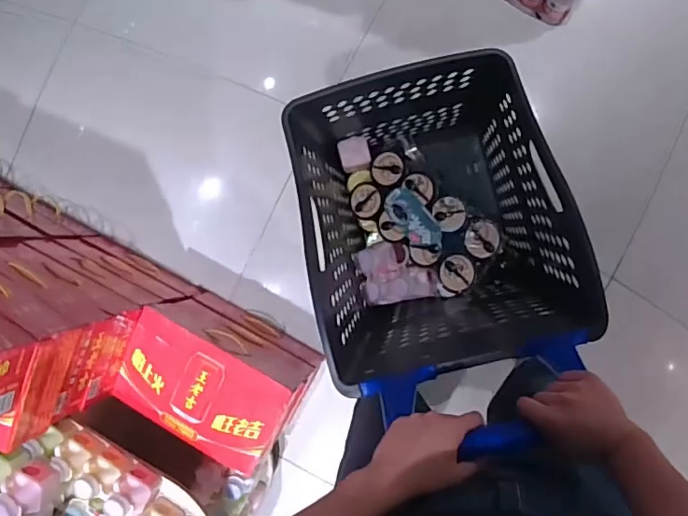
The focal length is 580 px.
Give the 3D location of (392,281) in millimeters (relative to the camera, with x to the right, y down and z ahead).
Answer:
(88, 42, 1047)

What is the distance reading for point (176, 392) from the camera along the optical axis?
40.98 inches

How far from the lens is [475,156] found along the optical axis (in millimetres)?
1214

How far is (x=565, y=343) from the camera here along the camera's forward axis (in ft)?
2.218

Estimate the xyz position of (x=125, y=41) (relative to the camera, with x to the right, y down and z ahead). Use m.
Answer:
(-0.597, -0.622, 1.449)

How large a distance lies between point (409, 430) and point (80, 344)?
0.591 m

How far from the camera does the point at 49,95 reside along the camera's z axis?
4.974ft

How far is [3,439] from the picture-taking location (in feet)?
2.333

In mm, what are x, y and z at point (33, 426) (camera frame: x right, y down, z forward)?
(-492, 254, 783)

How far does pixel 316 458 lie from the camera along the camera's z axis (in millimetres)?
1390

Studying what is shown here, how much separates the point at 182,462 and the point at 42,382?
0.642m

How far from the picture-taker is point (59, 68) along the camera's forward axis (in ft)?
4.727

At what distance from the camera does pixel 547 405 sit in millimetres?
495

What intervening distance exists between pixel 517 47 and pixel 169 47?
93.5 centimetres

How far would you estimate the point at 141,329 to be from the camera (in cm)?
104.3
